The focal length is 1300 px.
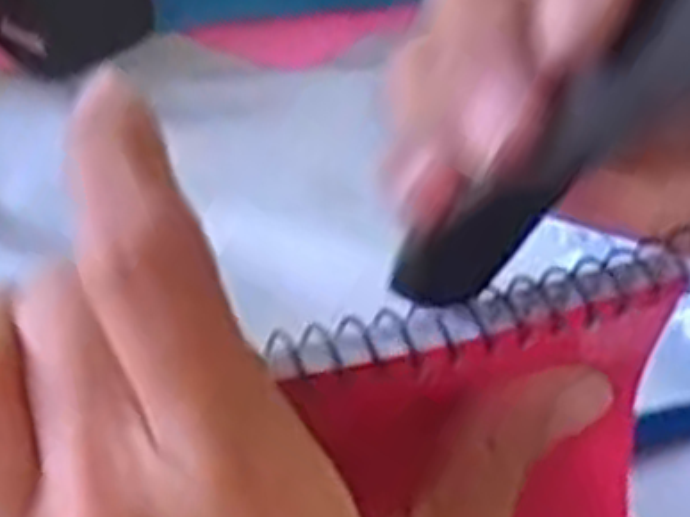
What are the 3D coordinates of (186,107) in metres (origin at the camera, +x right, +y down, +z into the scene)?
(-0.086, -0.082, 0.703)

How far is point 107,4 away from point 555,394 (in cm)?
53.7

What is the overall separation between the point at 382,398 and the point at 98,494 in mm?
55

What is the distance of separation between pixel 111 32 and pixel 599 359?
0.54 metres

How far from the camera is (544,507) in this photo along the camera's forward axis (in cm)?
27.9

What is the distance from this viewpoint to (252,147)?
25.60 inches

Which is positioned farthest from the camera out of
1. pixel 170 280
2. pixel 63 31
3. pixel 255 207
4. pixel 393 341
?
pixel 63 31

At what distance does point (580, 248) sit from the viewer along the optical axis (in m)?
0.23

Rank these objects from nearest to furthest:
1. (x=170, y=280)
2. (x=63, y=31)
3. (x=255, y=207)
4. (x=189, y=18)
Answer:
(x=170, y=280) < (x=255, y=207) < (x=63, y=31) < (x=189, y=18)

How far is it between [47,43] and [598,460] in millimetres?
510

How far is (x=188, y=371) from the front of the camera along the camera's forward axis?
0.18 metres

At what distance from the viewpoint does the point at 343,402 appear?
215 mm

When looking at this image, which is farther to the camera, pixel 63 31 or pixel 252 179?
pixel 63 31

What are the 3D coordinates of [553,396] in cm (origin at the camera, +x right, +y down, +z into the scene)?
(3.7, 2.5, 23.6)

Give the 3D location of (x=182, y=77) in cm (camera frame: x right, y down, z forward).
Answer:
(-9.2, -10.2, 72.7)

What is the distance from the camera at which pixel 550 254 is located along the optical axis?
8.99 inches

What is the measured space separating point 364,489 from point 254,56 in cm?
55.1

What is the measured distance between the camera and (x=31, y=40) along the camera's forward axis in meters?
0.71

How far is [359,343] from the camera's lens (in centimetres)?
21.7

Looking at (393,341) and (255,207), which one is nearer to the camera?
(393,341)

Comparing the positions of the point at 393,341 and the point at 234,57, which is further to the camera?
the point at 234,57

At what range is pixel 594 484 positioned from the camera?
277 millimetres
